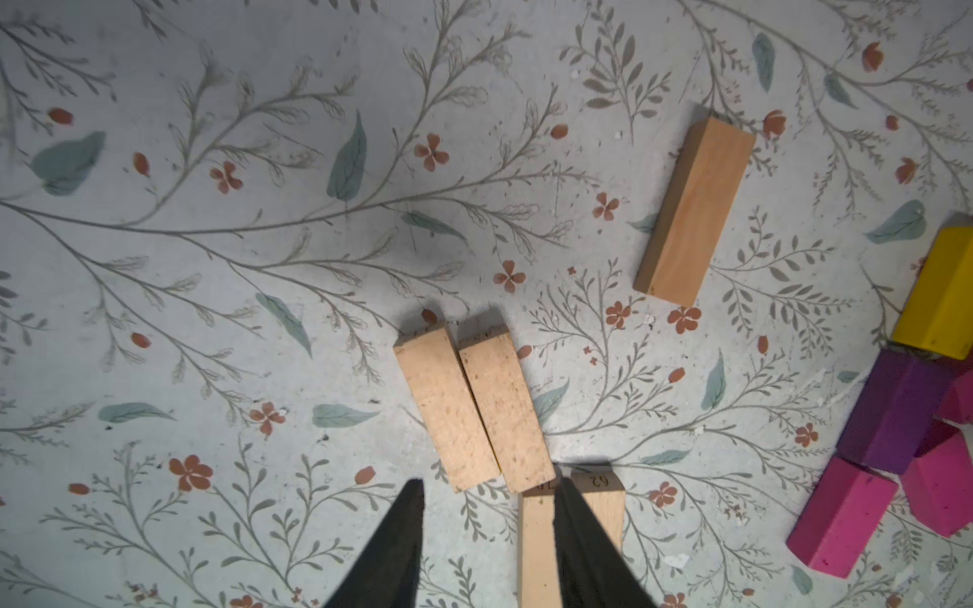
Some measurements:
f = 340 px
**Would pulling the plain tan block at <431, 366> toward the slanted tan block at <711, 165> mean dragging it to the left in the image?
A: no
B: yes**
A: no

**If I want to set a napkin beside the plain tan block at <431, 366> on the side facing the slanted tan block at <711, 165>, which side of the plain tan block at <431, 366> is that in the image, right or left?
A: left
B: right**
B: right

